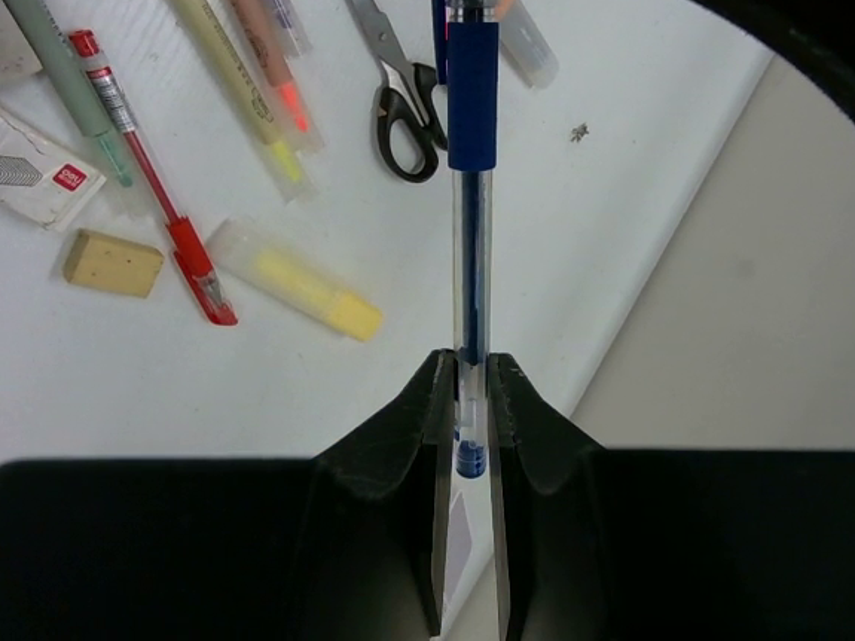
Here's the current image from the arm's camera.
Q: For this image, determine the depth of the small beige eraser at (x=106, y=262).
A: 24.3 cm
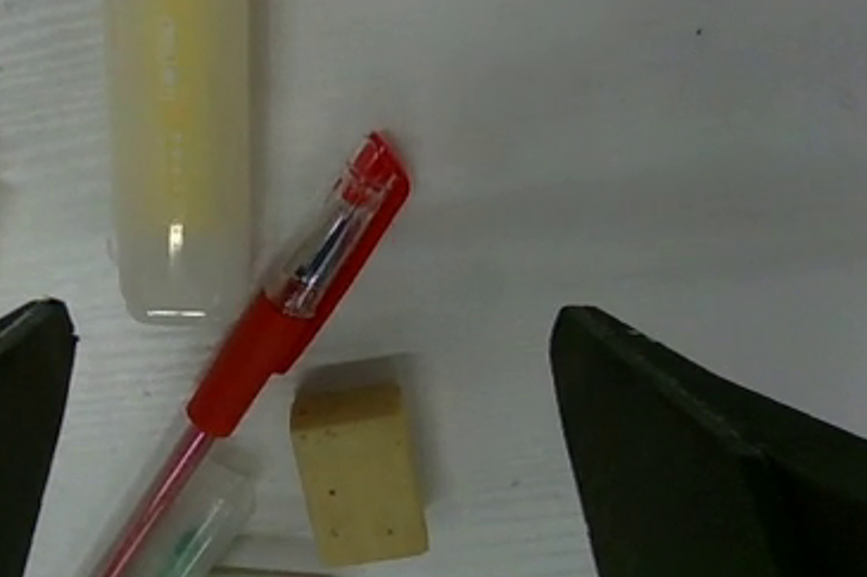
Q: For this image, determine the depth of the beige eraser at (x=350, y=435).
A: 17.3 cm
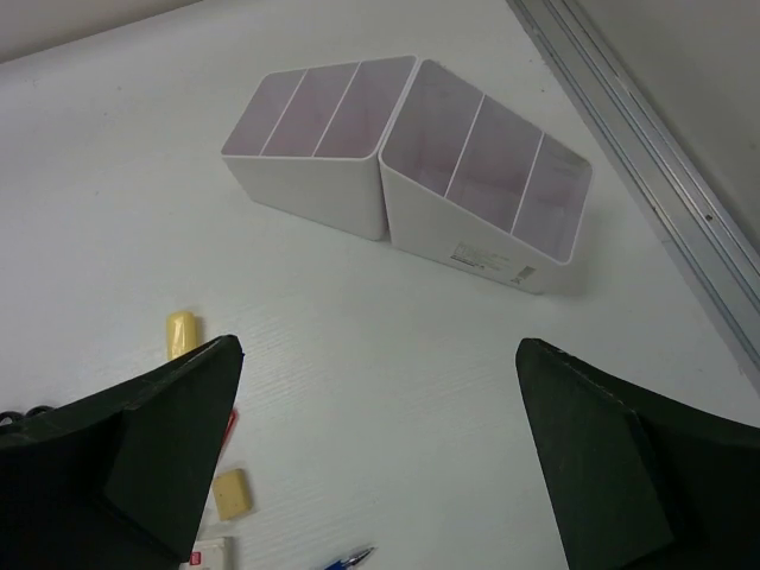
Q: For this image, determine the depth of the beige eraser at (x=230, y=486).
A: 35.3 cm
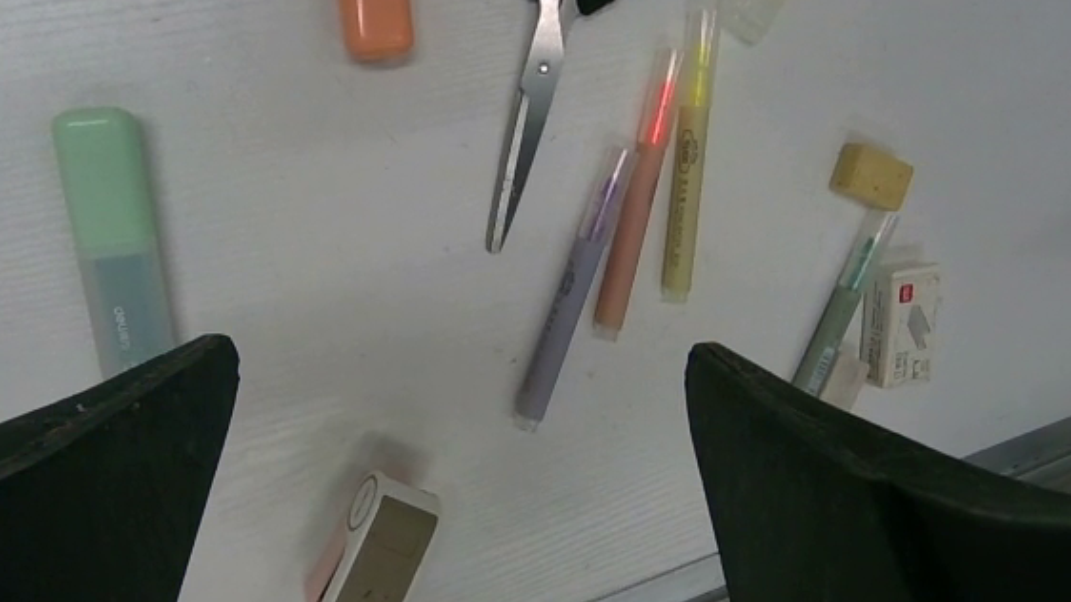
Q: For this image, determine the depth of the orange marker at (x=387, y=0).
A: 24.4 cm
